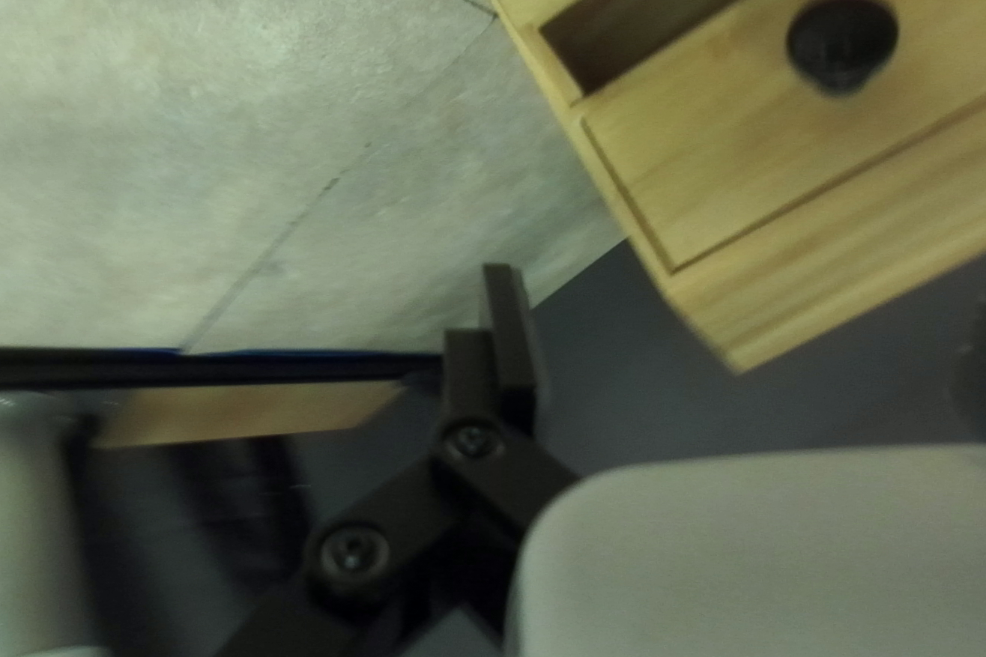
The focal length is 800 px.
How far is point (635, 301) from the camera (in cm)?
66.8
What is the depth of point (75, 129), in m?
0.333
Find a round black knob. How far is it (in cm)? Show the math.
Location: (843, 37)
Opposite edges: (810, 6), (876, 71)
Span in the image = sqrt((876 - 810)**2 + (71 - 6)**2) = 93 px
Real span ~ 2.8 cm
Distance = focal length * real span / span in the image = 800 * 2.8 / 93 = 24.1 cm
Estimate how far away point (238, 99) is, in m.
0.353
